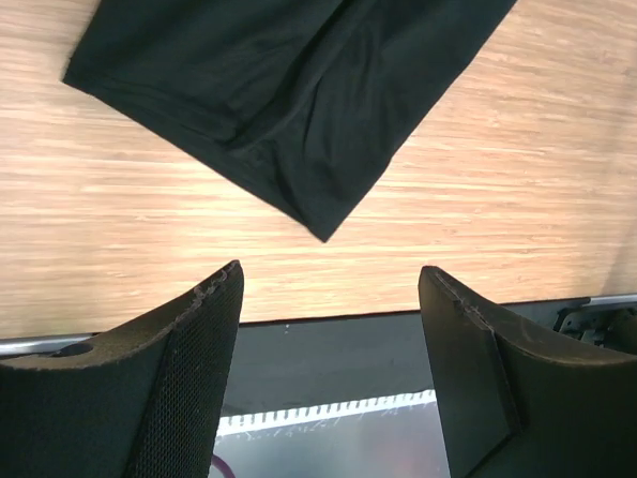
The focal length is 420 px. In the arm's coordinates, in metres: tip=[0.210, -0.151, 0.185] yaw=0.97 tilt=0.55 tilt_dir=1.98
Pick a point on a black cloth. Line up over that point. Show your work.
Black cloth: at (291, 75)
Where the gripper would land: (260, 156)
Offset right in the picture ≈ 0.025 m
Offset up in the picture ≈ 0.054 m
Picture right, in the arm's axes = (cos(yaw), sin(yaw)) = (cos(0.97), sin(0.97)) = (0.565, 0.825)
Picture up, in the arm's axes = (-sin(yaw), cos(yaw)) = (-0.825, 0.565)
Move = offset right × picture right + offset up × picture up = 0.025 × (0.565, 0.825) + 0.054 × (-0.825, 0.565) = (-0.030, 0.051) m
New position = tip + move = (0.210, -0.151) + (-0.030, 0.051) = (0.180, -0.100) m
Length of the move = √((-0.030)² + 0.051²) = 0.059 m
Lined up already (within 0.02 m)? 0.059 ≥ 0.02, so no
